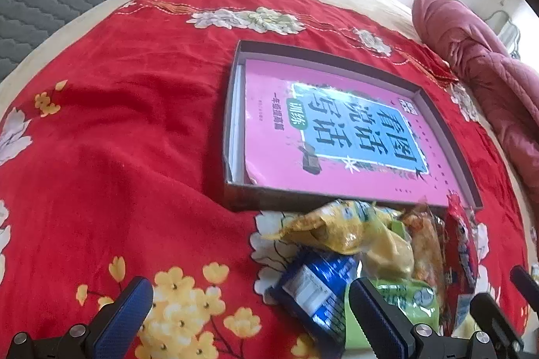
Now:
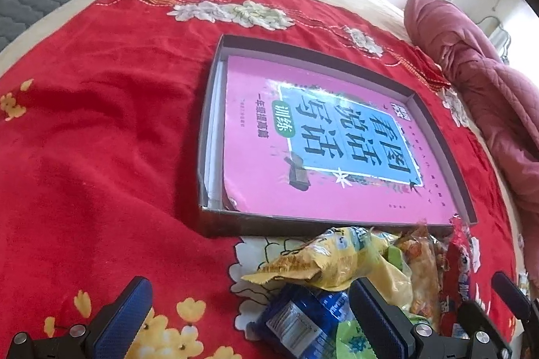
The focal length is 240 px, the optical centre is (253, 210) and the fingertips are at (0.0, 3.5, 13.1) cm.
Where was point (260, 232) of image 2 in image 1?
[277, 206]
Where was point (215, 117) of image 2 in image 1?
[236, 112]
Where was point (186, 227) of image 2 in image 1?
[212, 200]
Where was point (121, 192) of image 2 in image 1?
[153, 172]
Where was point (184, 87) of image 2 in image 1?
[207, 87]
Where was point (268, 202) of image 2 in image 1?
[284, 180]
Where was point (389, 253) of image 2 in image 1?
[392, 225]
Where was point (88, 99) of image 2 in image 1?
[120, 97]
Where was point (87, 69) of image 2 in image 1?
[118, 71]
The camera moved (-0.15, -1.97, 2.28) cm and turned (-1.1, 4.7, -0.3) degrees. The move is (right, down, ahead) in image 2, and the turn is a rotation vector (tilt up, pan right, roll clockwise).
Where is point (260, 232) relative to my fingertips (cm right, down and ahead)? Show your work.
In image 1: (277, 206)
Lens distortion: small
Without the rotation = (277, 206) rotated by (1.1, -4.7, 0.3) degrees = (257, 201)
Parallax in y = 201 - 232 = -31 px
Pixels from centre = 201 - 210 = -9 px
Depth = (focal length * move down - pixels from centre * move ahead) / parallax = (240 * (-1.97) - (-9) * 2.28) / (-31) = (-472.8 - (-20.52)) / (-31) = -452.28 / (-31) = 14.6 cm
Right of the camera = (x - centre x) * depth / focal length = (260 - 253) * 14.6 / 240 = 0.4 cm
Down from the camera = (y - centre y) * depth / focal length = (232 - 210) * 14.6 / 240 = 1.3 cm
From the fingertips = (right, down, depth) - fingertips = (0.4, 1.3, 14.6) - (0.0, 3.5, 13.1) = (0.4, -2.2, 1.5) cm
If I closed now, would that point be between the fingertips? no
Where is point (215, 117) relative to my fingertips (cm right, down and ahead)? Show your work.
In image 1: (236, 112)
Lens distortion: too large to triangulate
Depth by eye ≈ 19.3 cm
Right of the camera ≈ -3.2 cm
Down from the camera ≈ -7.9 cm
From the fingertips = (right, down, depth) - fingertips = (-3.2, -7.9, 19.3) - (0.0, 3.5, 13.1) = (-3.2, -11.4, 6.2) cm
If I closed now, would that point be between the fingertips? no
